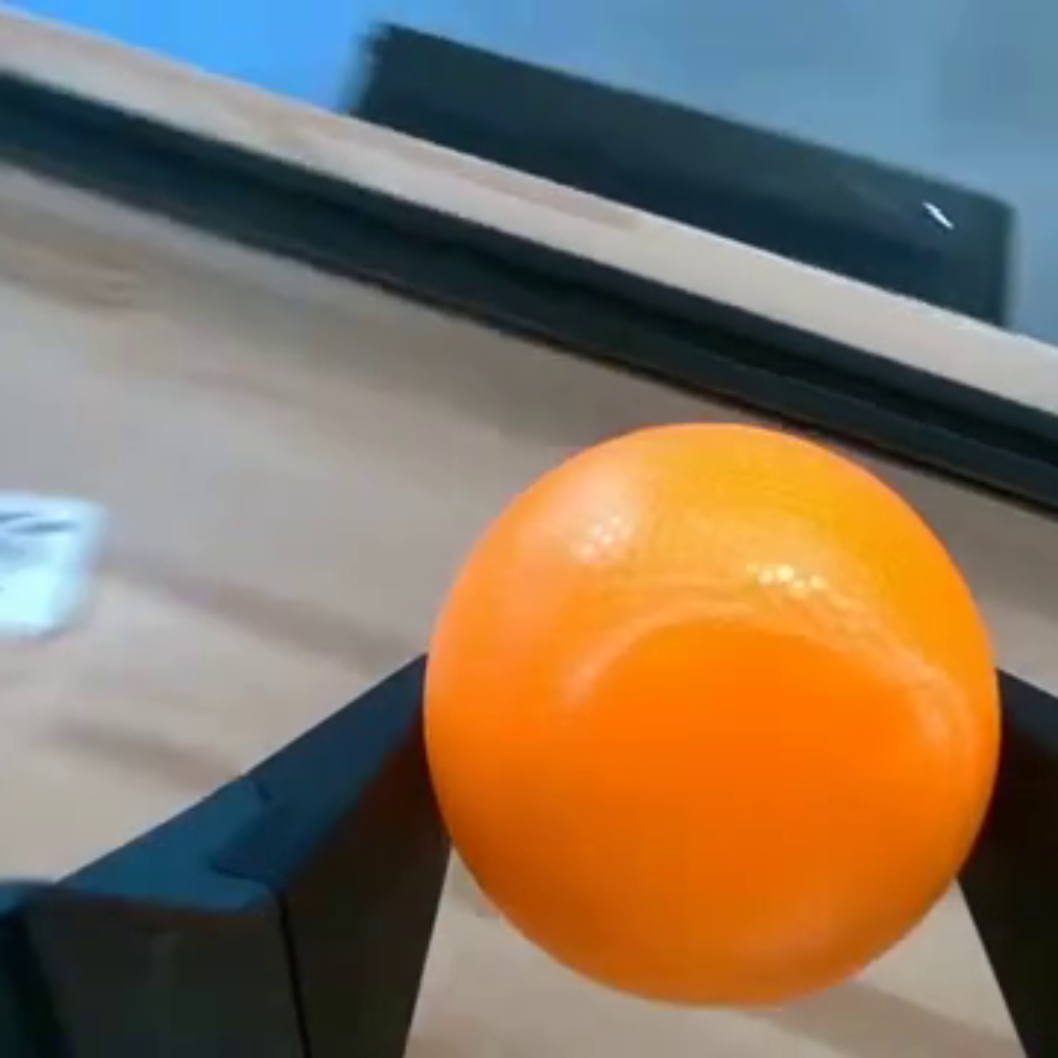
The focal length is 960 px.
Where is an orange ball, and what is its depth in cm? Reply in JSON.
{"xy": [715, 686], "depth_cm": 7.2}
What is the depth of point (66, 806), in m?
0.240
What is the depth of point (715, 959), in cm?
7.8
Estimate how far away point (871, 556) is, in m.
0.076
